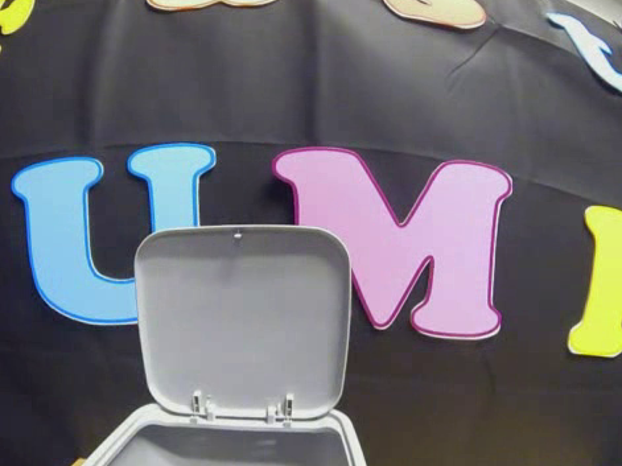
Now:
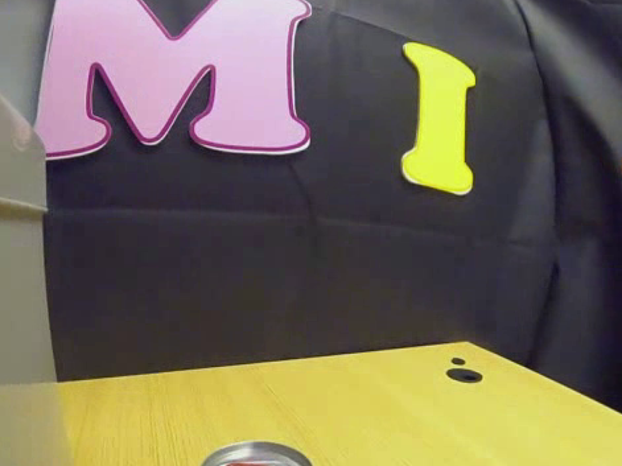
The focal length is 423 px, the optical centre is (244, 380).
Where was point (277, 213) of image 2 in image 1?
[469, 380]
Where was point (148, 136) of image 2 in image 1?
[379, 322]
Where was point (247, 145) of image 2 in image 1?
[452, 332]
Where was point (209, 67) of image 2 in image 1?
[429, 258]
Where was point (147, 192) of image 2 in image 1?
[374, 364]
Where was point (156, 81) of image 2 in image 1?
[386, 269]
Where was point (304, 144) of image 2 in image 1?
[495, 329]
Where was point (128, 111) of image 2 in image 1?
[365, 299]
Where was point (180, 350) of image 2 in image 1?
out of view
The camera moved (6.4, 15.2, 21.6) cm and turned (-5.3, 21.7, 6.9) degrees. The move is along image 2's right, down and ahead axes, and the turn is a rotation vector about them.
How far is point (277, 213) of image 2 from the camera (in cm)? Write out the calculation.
In image 1: (469, 380)
Lens distortion: too large to triangulate
Estimated depth: about 50.9 cm
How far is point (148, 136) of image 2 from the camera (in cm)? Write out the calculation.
In image 1: (379, 322)
Lens distortion: too large to triangulate
Estimated depth: about 41.2 cm
